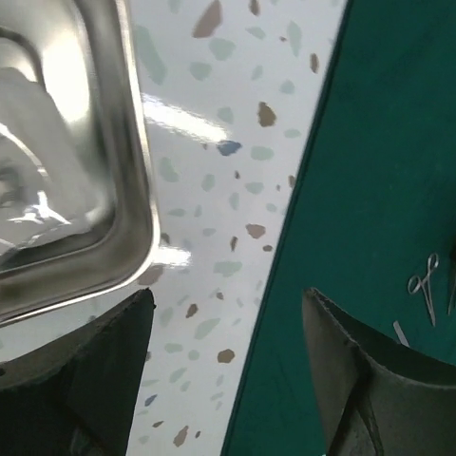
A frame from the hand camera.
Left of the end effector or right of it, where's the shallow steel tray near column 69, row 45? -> left
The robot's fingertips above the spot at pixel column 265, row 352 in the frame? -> yes
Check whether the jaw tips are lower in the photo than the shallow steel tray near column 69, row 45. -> yes
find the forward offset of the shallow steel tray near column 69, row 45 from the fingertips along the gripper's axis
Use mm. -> 115
